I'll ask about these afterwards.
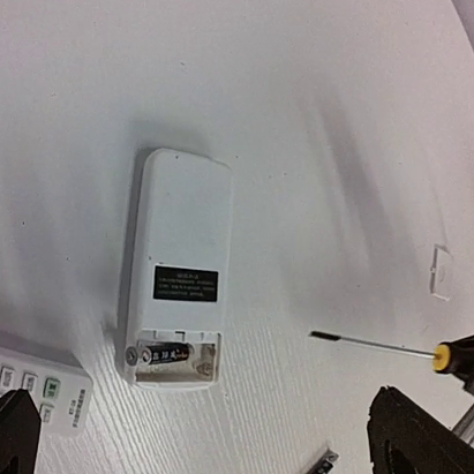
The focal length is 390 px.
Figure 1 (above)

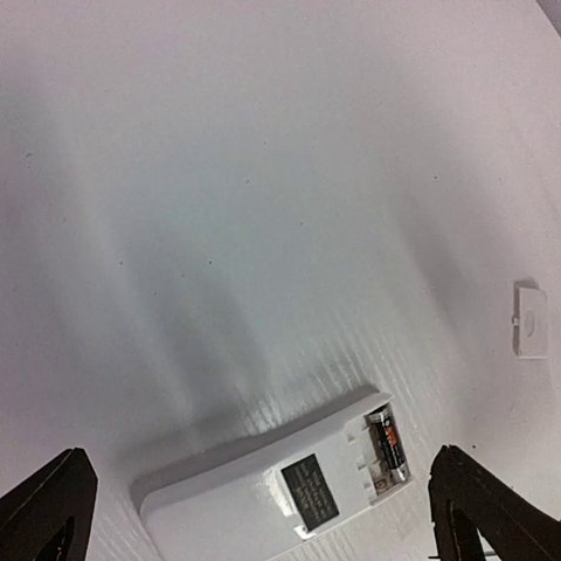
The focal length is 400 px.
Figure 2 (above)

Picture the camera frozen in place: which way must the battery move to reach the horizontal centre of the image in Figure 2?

left

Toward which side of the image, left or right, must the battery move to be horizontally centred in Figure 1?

right

